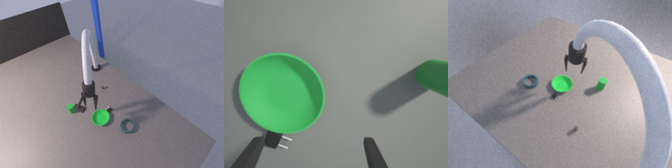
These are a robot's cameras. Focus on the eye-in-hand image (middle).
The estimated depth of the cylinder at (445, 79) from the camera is 17.0cm.
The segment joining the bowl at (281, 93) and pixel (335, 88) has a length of 8.7cm.
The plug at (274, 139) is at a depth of 22.8cm.
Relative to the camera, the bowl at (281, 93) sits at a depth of 21.8cm.
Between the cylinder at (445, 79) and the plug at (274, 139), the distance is 25.9cm.
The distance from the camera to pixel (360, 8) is 19.6cm.
